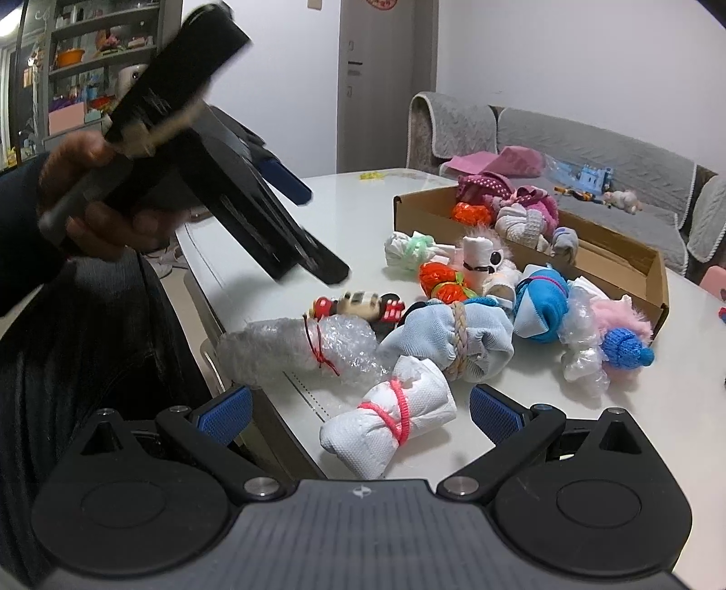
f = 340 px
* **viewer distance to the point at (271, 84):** 132 cm
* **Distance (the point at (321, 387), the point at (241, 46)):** 20 cm
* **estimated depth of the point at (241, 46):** 12 cm
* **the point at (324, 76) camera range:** 146 cm
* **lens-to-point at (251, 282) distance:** 32 cm
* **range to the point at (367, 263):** 35 cm
